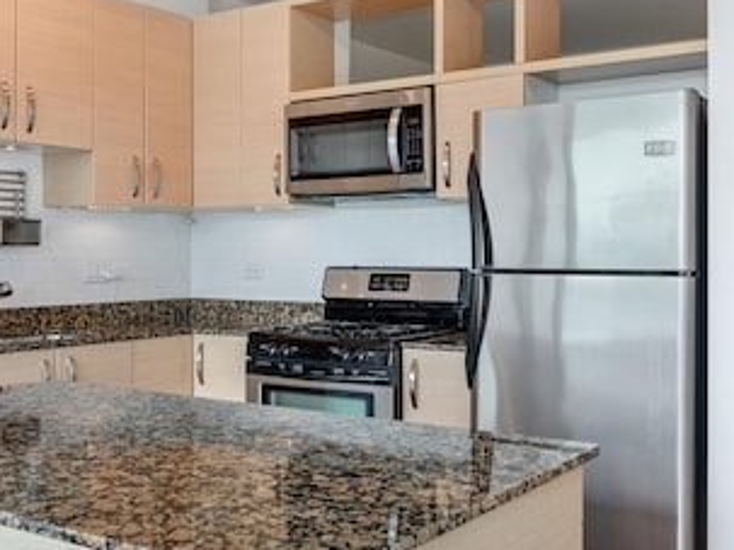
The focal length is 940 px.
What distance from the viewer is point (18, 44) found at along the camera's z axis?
363 centimetres

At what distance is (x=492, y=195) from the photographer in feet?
10.6

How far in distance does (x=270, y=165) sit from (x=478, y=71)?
111 cm

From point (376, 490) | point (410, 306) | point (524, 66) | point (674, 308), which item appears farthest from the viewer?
point (410, 306)

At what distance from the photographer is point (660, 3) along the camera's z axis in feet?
16.8

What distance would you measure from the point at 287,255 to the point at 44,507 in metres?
3.49

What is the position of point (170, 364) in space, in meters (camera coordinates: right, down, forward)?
(-0.88, 0.40, 4.21)

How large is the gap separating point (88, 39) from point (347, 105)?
3.73 feet

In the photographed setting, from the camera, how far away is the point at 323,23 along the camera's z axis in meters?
4.39

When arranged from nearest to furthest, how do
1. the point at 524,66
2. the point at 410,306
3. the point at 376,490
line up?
1. the point at 376,490
2. the point at 524,66
3. the point at 410,306

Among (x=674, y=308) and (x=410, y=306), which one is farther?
(x=410, y=306)

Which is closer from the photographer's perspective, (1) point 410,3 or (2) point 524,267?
(2) point 524,267

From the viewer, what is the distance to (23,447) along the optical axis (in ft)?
5.45

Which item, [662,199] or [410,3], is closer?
[662,199]

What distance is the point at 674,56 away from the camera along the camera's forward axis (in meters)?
3.23

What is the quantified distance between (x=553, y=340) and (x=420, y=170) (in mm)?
1025

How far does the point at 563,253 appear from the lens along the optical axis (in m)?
3.07

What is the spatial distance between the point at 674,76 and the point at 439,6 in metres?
1.07

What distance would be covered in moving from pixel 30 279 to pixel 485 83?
212 cm

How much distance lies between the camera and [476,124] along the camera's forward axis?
10.8 ft

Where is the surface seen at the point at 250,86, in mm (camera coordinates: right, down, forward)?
(-540, -878, 4305)

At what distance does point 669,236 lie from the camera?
287 cm

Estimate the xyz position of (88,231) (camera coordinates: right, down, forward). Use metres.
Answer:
(-1.30, -0.21, 4.35)
